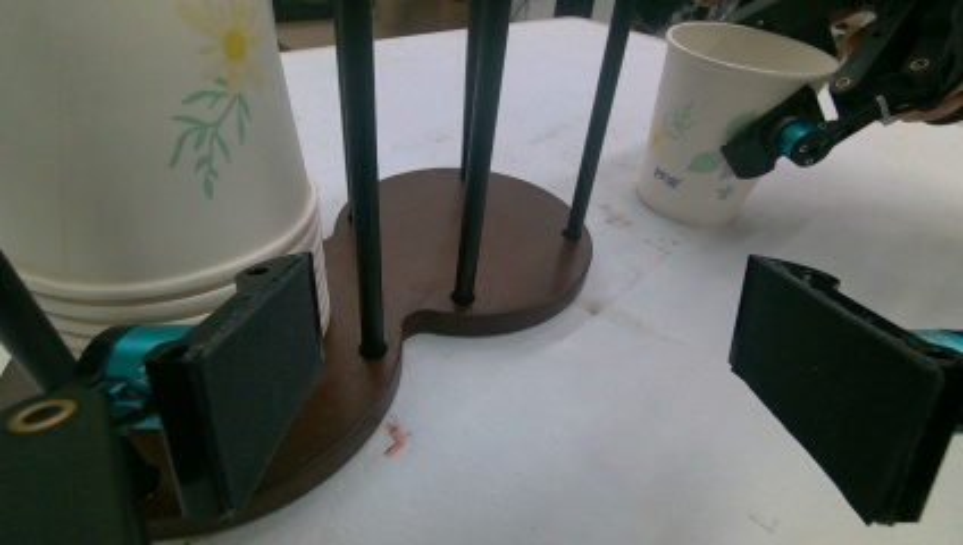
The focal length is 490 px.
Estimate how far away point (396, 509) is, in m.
0.124
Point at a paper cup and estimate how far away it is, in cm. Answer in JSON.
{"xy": [737, 66], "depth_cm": 20.0}
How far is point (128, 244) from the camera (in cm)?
9.6
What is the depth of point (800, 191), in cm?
29.9
